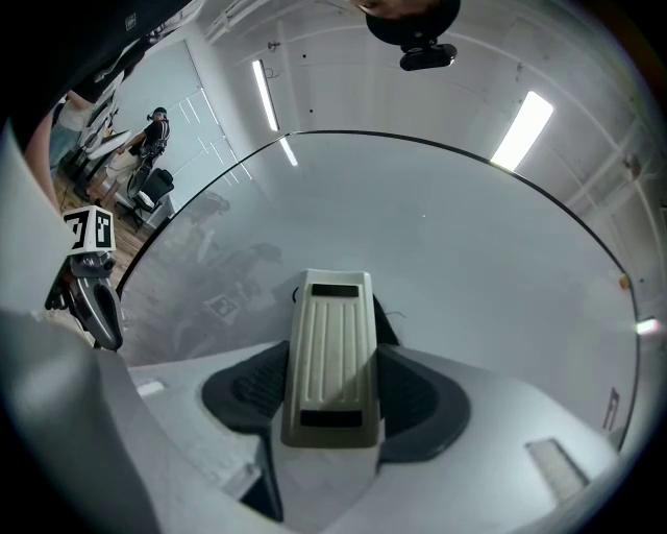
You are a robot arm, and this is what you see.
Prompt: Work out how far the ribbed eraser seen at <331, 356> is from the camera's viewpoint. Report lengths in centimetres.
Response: Estimated at 8.4 centimetres.

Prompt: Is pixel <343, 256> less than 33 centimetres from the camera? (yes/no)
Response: yes

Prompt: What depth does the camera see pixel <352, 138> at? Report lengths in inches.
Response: It's roughly 15.4 inches from the lens.

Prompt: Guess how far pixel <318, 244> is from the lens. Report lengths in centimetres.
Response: That's 18.3 centimetres.

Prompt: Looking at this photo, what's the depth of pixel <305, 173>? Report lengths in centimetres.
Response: 29.4 centimetres, roughly.

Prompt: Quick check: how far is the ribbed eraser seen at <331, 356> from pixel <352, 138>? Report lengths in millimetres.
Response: Best guess: 531 millimetres.

